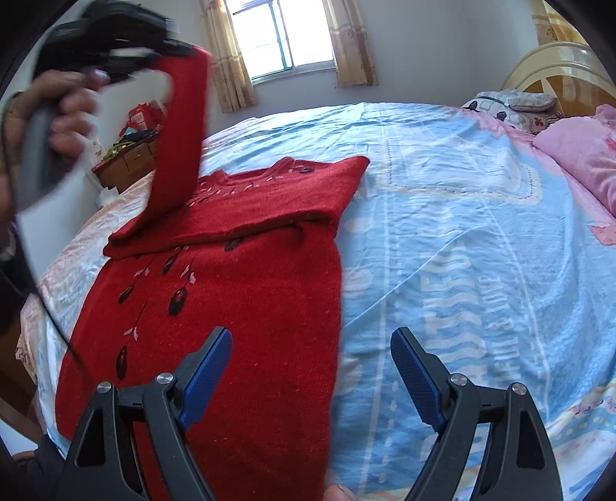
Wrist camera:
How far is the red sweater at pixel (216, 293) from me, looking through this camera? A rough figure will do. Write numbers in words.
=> one hundred eighty-three millimetres
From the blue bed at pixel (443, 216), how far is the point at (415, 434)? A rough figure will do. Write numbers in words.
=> two hundred two millimetres
